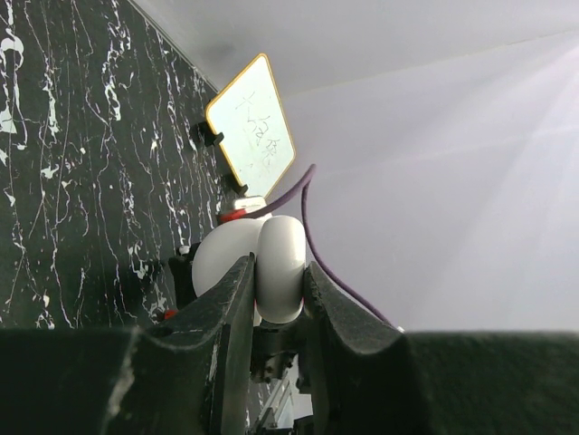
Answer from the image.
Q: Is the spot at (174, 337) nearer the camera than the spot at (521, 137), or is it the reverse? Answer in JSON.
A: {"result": "spot at (174, 337)"}
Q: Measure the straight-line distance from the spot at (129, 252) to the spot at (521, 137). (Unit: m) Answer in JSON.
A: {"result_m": 0.908}
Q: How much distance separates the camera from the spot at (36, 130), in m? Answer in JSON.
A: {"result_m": 0.303}
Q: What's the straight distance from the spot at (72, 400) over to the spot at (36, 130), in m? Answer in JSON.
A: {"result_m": 0.347}
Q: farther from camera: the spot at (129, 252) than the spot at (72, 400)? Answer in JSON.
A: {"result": true}
